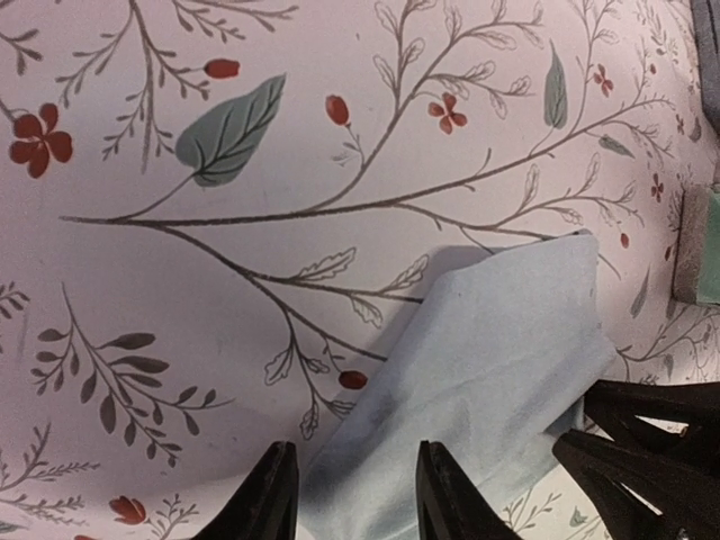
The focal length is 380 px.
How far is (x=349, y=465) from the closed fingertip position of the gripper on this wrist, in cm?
1.2

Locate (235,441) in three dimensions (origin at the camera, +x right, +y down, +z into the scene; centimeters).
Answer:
(-3.3, 4.8, 9.3)

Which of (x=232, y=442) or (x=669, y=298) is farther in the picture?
(x=669, y=298)

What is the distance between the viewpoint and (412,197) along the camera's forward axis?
4.00 inches

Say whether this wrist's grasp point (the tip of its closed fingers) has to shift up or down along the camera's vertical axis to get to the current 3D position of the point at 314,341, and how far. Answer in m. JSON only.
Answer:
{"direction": "up", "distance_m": 0.032}

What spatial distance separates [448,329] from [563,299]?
0.176 ft

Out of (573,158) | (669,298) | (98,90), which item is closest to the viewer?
(98,90)

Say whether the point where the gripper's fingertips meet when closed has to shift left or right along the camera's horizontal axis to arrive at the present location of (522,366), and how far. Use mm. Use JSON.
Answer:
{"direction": "right", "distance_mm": 57}

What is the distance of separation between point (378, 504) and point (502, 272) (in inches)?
3.30

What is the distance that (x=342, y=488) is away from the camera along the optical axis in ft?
0.338

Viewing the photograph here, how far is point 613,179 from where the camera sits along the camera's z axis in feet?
0.431

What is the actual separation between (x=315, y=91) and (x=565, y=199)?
0.093 meters

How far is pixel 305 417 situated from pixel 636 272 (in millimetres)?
154

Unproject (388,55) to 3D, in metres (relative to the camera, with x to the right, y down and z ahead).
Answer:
(0.009, -0.057, 0.094)

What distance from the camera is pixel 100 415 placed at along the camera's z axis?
8.0 cm

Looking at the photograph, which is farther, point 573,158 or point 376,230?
point 573,158

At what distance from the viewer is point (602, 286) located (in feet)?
0.443

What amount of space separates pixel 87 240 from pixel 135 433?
0.051m

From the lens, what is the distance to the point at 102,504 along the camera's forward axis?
81mm

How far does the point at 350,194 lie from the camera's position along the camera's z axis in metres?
0.096

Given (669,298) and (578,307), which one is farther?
(669,298)

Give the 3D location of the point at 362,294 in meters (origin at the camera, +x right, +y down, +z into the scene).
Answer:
(0.002, 0.008, 0.100)

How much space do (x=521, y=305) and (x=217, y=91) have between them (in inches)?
4.31

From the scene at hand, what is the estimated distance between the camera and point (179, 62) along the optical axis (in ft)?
0.254

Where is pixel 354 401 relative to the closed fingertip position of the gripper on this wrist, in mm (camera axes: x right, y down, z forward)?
(-1, -13, 10)

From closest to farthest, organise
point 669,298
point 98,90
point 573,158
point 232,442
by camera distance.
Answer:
1. point 98,90
2. point 232,442
3. point 573,158
4. point 669,298

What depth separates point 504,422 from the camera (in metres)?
0.117
